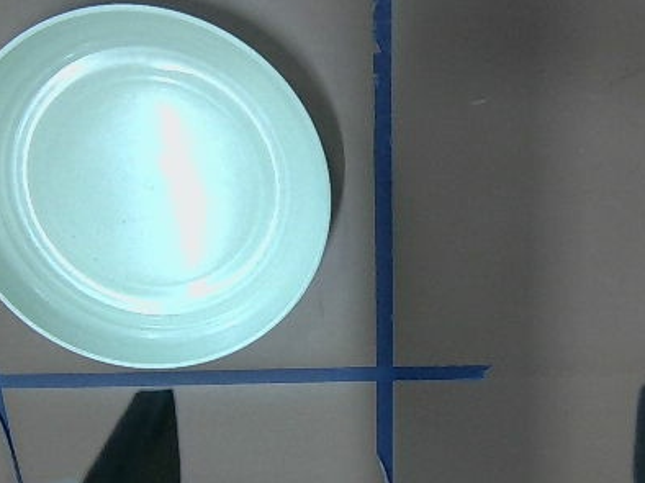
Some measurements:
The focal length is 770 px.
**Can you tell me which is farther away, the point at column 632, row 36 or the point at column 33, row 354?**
The point at column 33, row 354 is further away.

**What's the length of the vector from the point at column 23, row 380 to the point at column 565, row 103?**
Estimated: 354 mm.

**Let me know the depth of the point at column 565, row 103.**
It's 398 mm away.

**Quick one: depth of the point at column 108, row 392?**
Looks like 472 mm.

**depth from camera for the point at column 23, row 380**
Looks like 472 mm.

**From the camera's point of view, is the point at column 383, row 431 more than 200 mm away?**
yes

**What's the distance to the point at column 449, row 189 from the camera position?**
The depth is 418 mm.

